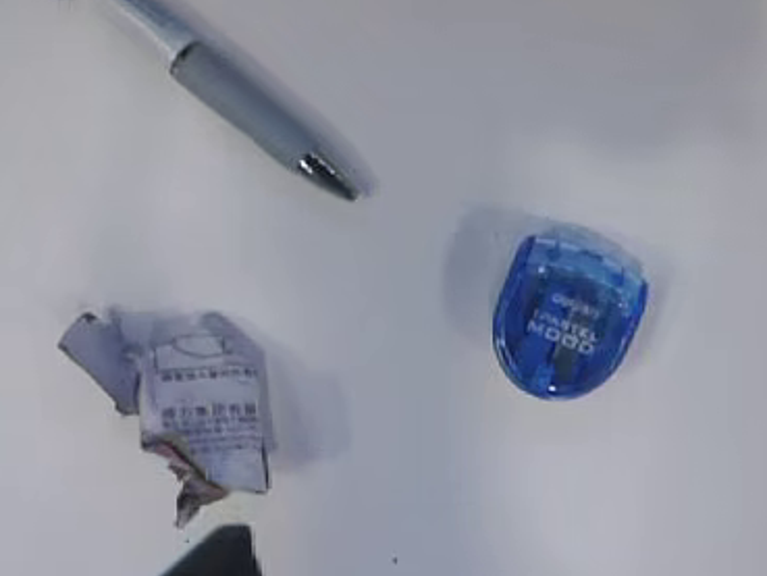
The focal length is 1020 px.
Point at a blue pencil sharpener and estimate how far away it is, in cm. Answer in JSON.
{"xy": [570, 308], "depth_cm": 26.1}
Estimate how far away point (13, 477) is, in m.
0.29
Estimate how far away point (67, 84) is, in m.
0.27
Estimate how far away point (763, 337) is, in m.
0.28
